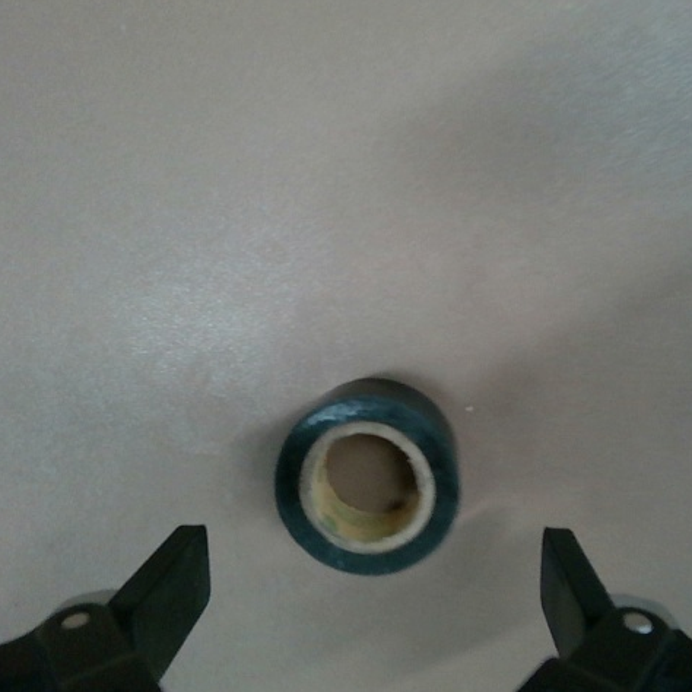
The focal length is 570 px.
I need the approach-axis distance from the fingertips to the dark tape roll near [370, 476].
That'd be 0.6 cm.
In the wrist camera image, does the gripper need to move up or down to point straight at the dark tape roll near [370, 476]?
Up, toward the dark tape roll near [370, 476].
